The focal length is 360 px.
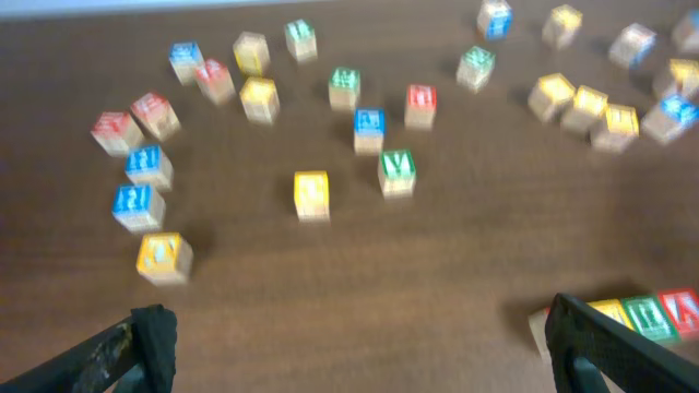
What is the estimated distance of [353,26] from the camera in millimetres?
514

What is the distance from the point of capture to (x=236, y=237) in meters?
0.334

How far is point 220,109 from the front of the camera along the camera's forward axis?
423 millimetres

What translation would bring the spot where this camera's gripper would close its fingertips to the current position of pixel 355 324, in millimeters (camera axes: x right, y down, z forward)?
(6, 72, 198)

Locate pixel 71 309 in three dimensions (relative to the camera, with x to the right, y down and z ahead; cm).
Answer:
(-23.6, 9.5, 29.8)

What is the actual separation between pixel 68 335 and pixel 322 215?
0.232 meters

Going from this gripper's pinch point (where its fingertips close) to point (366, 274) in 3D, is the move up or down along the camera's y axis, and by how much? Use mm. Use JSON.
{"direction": "down", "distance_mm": 35}

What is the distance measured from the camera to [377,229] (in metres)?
0.339

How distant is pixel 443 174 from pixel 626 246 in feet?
0.595

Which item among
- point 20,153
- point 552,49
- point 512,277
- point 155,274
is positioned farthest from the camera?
point 552,49

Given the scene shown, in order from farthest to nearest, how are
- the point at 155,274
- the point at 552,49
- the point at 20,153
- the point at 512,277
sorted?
1. the point at 552,49
2. the point at 20,153
3. the point at 512,277
4. the point at 155,274

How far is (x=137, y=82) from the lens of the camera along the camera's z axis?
1.471 feet

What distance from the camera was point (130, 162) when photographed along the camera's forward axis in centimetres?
34.6

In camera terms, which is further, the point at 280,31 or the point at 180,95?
the point at 280,31

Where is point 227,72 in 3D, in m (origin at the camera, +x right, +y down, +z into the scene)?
(-0.145, -0.148, 0.419)

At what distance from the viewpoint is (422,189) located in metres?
0.364

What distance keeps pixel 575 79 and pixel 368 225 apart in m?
0.347

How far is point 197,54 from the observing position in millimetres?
441

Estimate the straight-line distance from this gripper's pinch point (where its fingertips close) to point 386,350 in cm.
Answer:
20.9

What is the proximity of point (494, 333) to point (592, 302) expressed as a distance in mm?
83

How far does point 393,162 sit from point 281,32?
0.296 m

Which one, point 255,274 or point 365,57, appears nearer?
point 255,274

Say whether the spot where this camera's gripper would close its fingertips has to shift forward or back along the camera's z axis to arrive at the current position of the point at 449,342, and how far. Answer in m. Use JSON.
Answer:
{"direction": "forward", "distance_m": 0.191}

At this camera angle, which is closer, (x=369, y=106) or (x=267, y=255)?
(x=267, y=255)

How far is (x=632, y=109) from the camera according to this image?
0.426m

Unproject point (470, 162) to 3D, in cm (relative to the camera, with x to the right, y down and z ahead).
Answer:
(13.0, -3.8, 38.2)

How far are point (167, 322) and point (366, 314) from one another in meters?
0.227
